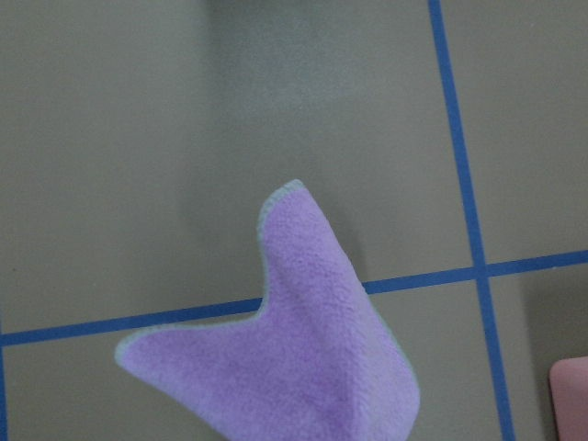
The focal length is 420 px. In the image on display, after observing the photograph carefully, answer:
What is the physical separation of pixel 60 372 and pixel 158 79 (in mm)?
258

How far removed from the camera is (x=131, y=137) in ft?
1.189

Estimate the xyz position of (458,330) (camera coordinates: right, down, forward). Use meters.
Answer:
(0.129, 0.088, 0.334)

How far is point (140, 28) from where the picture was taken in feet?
1.215

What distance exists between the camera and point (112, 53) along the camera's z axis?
0.370 metres

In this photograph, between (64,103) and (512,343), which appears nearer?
(512,343)

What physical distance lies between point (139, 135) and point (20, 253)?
0.464 ft

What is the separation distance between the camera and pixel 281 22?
1.193 ft

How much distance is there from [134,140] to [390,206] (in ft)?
0.730

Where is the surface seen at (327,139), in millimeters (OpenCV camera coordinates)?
(27, -66, 353)

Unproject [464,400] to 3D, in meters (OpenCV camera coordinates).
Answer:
(0.132, 0.141, 0.330)

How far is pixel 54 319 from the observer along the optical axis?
0.353 meters

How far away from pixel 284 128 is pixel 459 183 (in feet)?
0.493

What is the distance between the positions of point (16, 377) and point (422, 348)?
0.333m

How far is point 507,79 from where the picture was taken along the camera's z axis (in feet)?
1.143

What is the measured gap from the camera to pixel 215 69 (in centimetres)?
36.3

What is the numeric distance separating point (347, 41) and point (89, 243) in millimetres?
276

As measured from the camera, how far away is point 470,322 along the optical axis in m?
0.335

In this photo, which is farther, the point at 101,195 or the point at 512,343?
the point at 101,195

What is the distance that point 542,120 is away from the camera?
34.4 cm
